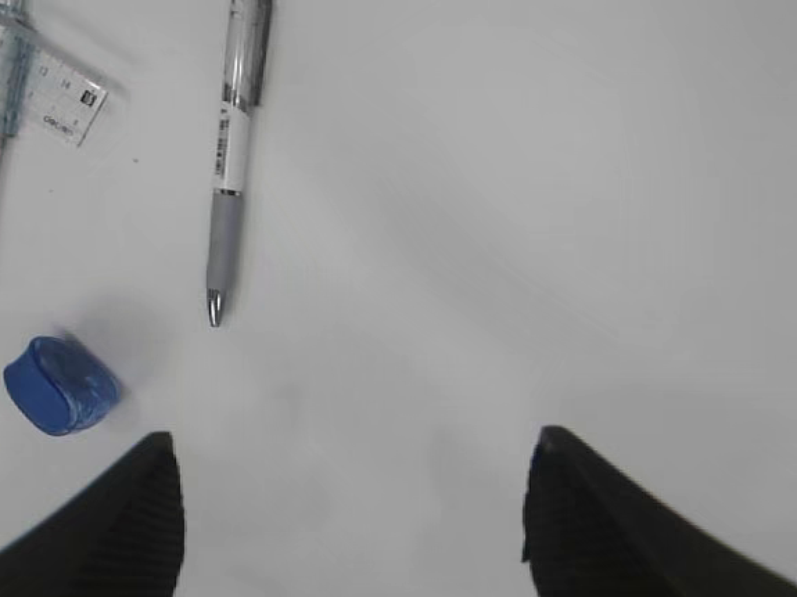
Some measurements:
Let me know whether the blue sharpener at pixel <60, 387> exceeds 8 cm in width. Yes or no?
no

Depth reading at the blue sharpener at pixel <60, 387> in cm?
26 cm

